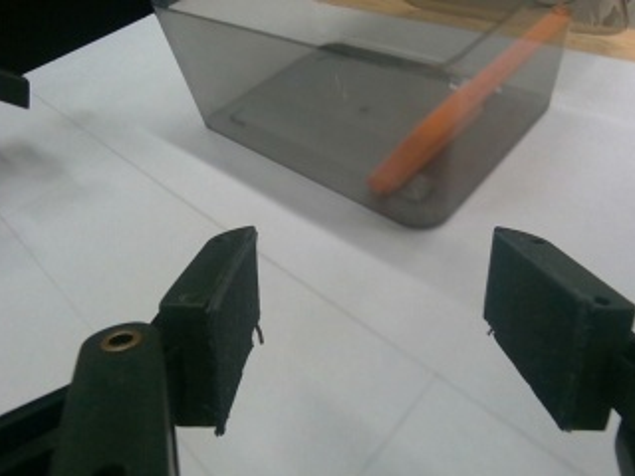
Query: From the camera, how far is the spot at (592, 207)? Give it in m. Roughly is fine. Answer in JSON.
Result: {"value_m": 0.23}
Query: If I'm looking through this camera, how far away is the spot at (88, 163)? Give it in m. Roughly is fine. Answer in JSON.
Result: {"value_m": 0.35}
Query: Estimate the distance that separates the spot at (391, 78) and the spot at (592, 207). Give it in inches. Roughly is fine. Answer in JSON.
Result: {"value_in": 6}
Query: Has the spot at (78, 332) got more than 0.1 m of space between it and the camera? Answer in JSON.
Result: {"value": true}
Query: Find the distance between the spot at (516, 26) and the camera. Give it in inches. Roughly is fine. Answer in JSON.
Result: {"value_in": 8}
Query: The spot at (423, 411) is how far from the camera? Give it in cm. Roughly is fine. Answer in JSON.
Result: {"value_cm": 18}
